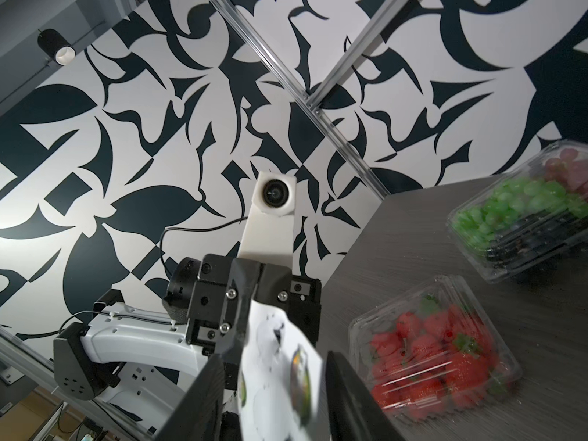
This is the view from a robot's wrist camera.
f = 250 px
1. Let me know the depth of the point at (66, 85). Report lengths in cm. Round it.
61
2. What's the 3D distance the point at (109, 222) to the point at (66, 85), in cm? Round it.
35
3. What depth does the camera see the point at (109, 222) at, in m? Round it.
0.63
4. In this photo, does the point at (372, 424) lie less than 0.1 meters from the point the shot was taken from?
yes
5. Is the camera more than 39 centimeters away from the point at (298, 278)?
no
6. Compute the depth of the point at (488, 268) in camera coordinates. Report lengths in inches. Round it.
14
